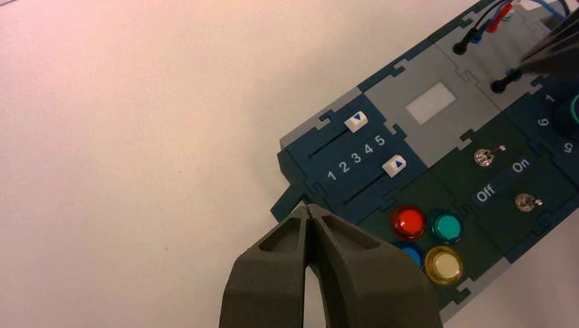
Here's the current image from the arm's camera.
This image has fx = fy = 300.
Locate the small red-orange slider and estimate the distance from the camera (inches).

I can't see the small red-orange slider here.

